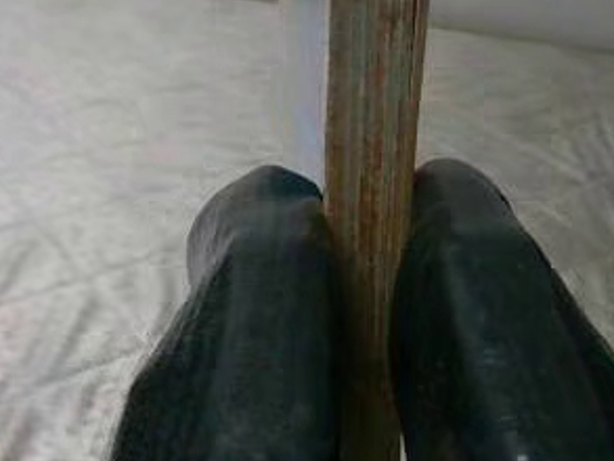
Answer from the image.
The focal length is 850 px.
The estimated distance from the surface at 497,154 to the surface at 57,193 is 0.511 metres.
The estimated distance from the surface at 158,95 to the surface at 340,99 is 0.957 metres.
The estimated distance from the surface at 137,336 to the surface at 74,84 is 0.445 metres.
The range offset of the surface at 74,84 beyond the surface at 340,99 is 0.924 metres.
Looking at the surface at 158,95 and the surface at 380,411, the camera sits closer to the surface at 380,411.
